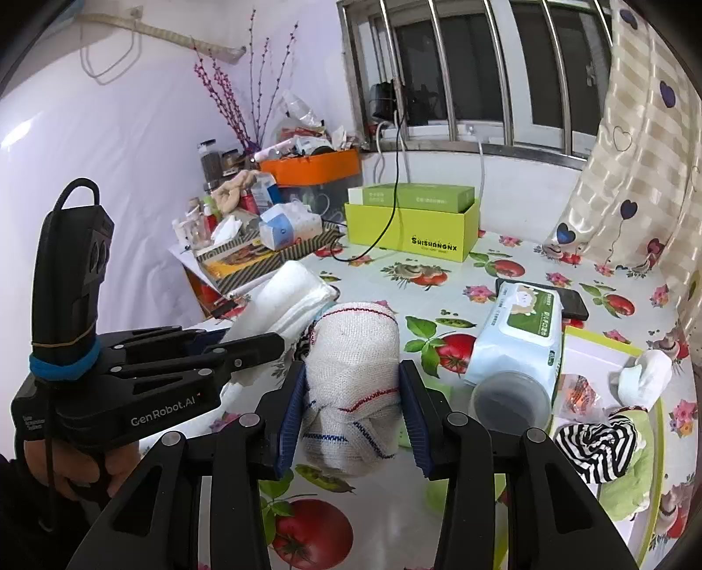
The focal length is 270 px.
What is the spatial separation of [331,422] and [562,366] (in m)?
0.250

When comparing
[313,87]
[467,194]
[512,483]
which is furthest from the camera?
[313,87]

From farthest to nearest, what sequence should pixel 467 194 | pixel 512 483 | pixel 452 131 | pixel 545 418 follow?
pixel 452 131, pixel 467 194, pixel 545 418, pixel 512 483

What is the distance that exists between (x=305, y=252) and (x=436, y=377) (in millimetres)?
430

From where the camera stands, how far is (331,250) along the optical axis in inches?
23.08

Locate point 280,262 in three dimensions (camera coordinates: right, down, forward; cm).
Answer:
(-15.2, -7.8, 57.0)

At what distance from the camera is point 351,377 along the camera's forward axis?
10.2cm

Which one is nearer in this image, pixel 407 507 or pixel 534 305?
pixel 407 507

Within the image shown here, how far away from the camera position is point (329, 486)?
0.624ft

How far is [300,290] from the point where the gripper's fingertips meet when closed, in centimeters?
8.6

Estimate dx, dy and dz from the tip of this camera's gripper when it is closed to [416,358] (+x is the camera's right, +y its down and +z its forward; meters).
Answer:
(0.076, 0.033, 0.176)

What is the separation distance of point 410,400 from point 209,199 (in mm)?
956

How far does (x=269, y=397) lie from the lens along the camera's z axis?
0.092 metres

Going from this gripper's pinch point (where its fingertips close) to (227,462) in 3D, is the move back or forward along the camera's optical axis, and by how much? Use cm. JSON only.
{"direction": "back", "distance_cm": 7.2}

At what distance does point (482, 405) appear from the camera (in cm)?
17.9

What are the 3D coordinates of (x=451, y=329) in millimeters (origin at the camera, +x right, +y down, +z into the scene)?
(132, 40, 335)

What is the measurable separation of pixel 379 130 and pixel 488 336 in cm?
65.8

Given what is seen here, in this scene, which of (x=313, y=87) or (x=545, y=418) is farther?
(x=313, y=87)

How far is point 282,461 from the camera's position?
68mm

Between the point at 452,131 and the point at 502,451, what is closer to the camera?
the point at 502,451

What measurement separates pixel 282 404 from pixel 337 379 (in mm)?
25

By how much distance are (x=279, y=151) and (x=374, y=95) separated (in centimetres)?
32.2

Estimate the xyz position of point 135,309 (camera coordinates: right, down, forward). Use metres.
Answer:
(-0.930, 0.049, 0.898)

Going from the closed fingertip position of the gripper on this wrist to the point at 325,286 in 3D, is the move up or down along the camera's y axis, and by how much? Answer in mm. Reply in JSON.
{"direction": "up", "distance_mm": 45}

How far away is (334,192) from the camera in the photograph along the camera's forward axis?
73.0 centimetres

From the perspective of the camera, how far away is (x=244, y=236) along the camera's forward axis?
72.0cm

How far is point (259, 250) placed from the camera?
0.656 meters
